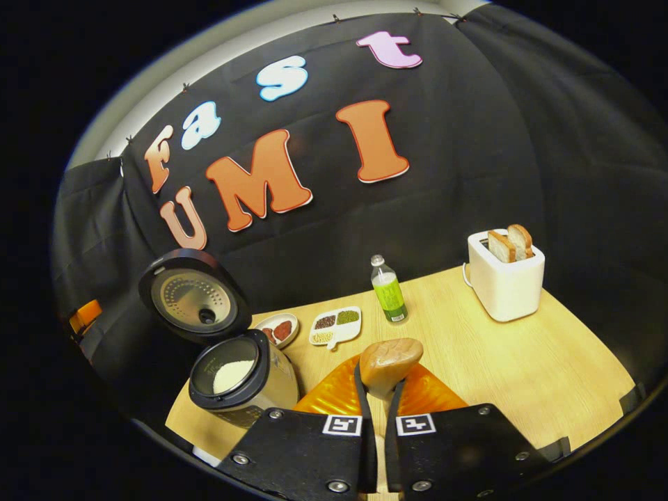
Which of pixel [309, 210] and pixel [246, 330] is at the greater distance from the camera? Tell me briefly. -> Of pixel [309, 210] and pixel [246, 330], the one sitting further away is pixel [309, 210].
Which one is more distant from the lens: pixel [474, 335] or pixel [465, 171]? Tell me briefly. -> Comparing pixel [474, 335] with pixel [465, 171], the object at greater depth is pixel [465, 171].
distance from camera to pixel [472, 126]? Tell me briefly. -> Pixel [472, 126] has a depth from the camera of 52.4 centimeters.
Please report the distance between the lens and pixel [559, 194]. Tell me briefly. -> Pixel [559, 194] appears at a camera distance of 42.8 centimeters.
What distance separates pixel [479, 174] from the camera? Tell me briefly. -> Along the camera's viewing axis, pixel [479, 174] is 58.2 centimeters out.
